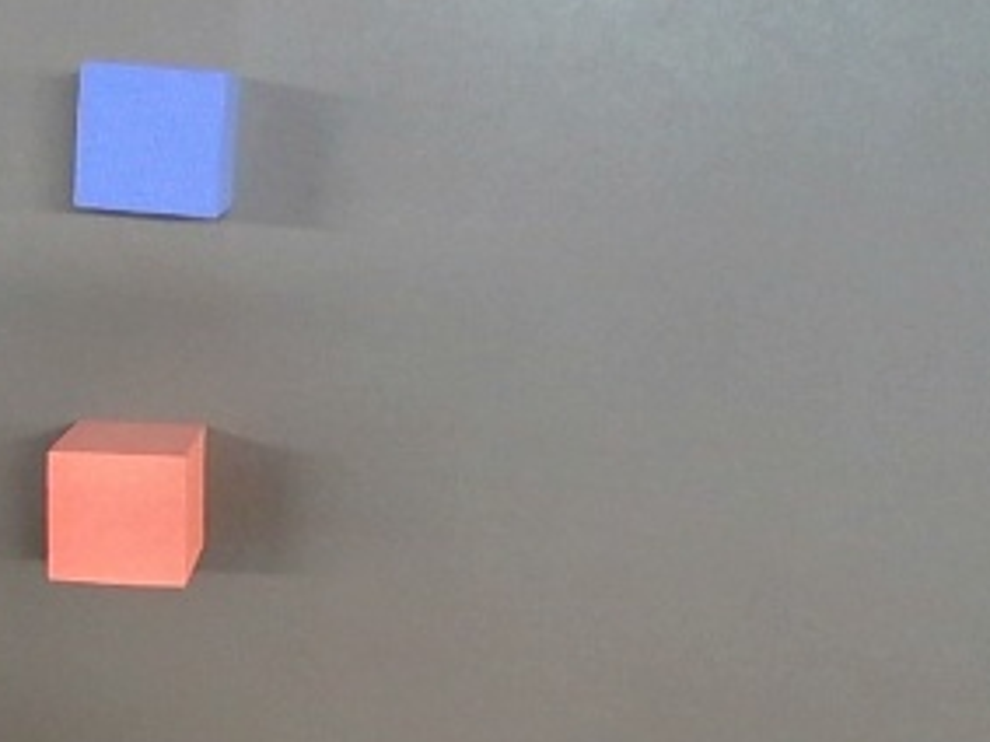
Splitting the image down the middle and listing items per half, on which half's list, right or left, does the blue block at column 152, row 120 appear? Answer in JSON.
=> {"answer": "left"}
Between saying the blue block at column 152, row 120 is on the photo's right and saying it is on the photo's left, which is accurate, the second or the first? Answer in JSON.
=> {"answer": "the second"}
